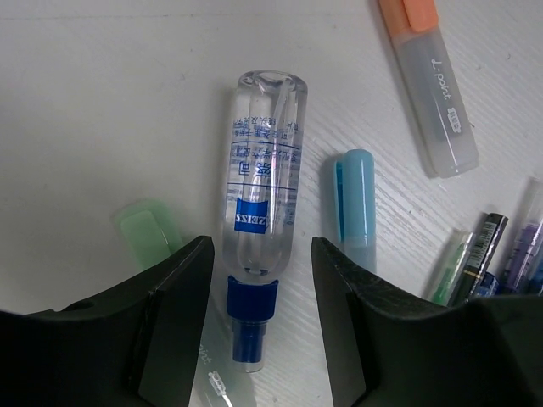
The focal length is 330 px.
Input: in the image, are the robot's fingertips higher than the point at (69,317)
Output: Yep.
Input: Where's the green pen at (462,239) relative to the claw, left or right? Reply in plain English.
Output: To reach the green pen at (462,239), the hand has to go right.
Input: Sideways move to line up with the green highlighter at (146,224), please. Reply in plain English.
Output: With respect to the gripper tips, the lateral displacement of the green highlighter at (146,224) is 5.0 cm to the left.
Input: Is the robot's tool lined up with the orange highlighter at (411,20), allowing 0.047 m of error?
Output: Nope.
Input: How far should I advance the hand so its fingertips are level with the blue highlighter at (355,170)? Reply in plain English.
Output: Along where the gripper points, the separation between its tips and the blue highlighter at (355,170) is 2.9 cm.
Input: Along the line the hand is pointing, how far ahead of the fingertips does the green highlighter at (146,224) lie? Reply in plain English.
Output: Along the gripper's pointing direction, the green highlighter at (146,224) lies ahead of the fingertips by 0.5 cm.
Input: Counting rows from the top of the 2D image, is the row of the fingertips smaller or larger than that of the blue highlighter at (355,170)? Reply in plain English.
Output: The row number is larger for the fingertips.
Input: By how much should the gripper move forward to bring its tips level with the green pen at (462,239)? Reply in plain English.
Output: To be level with the green pen at (462,239), the gripper must still advance 1.8 cm.
